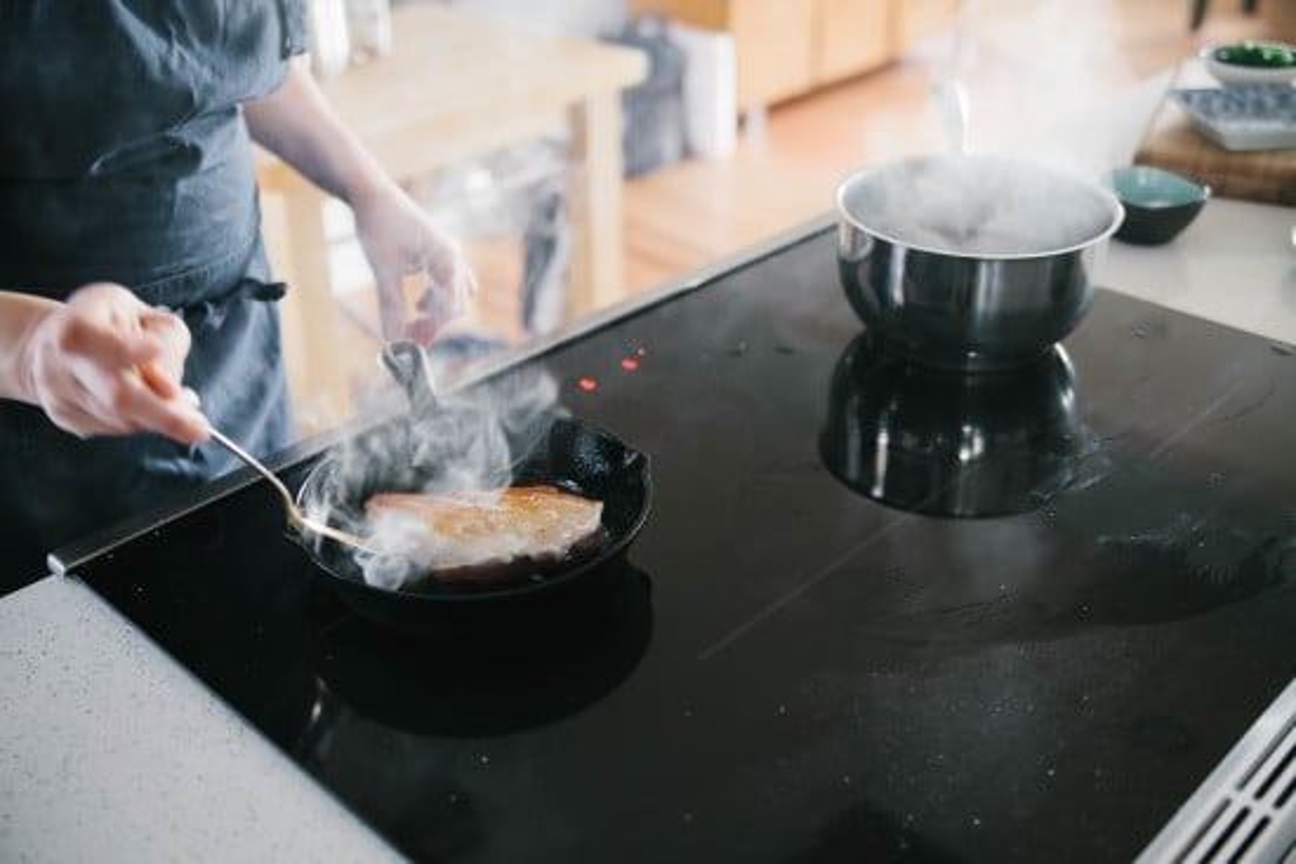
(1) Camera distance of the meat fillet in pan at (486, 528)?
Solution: 122.9 centimetres
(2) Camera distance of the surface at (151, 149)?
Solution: 144.7 centimetres
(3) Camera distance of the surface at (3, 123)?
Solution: 137.6 centimetres
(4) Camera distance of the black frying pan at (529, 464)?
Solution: 132.8 centimetres
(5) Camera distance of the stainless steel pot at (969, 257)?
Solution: 134.3 centimetres
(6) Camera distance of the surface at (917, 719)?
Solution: 111.7 centimetres
